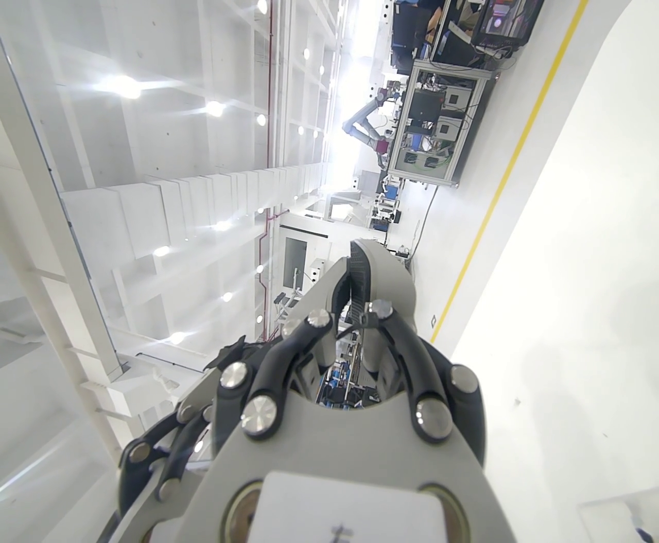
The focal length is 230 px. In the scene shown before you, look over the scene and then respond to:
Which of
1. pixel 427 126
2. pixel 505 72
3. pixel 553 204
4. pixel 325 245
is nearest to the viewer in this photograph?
pixel 553 204

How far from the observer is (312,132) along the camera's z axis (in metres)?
8.559

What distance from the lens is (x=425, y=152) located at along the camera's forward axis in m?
2.958

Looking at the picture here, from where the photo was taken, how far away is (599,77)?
0.284m

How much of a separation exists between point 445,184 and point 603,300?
307.9 centimetres

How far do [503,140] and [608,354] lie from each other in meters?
2.393

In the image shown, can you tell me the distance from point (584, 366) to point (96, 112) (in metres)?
5.787

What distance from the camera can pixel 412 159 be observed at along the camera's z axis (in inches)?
118.10

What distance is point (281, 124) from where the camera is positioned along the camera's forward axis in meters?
7.164

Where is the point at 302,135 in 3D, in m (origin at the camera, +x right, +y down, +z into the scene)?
(-1.714, -4.333, 8.321)

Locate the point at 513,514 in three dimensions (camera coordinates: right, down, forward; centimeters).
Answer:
(18.2, 29.0, 25.3)

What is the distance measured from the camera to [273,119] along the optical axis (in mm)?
7059

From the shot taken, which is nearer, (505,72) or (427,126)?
(505,72)

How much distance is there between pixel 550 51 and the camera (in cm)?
161.3

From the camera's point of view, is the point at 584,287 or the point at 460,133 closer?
the point at 584,287

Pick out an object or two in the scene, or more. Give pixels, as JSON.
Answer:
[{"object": "thin black zip tie", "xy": [366, 319]}]

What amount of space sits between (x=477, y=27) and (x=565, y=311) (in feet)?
9.636

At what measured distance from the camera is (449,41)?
2.369m
